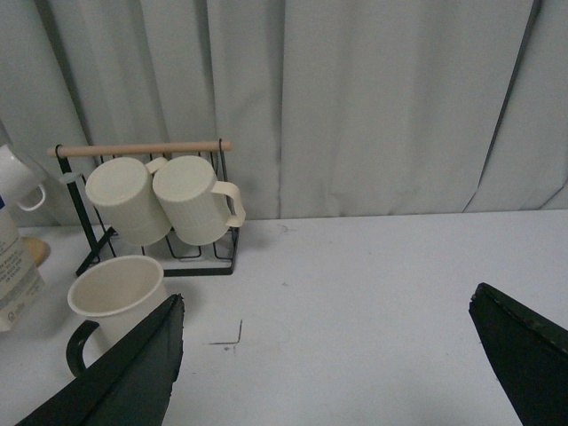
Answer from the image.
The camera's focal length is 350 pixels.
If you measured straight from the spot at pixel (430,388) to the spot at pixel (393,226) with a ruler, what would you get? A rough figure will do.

31 cm.

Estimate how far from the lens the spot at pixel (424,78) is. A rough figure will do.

49 cm.

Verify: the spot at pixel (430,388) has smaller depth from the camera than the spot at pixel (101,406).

No.

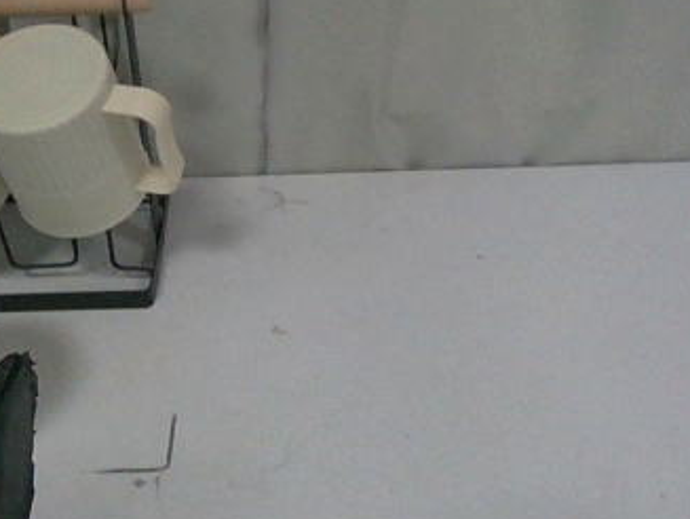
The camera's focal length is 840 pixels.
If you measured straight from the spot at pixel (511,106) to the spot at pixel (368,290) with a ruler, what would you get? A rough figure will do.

18 cm.

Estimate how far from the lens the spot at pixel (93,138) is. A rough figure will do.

41 cm.

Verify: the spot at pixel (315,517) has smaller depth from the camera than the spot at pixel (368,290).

Yes.

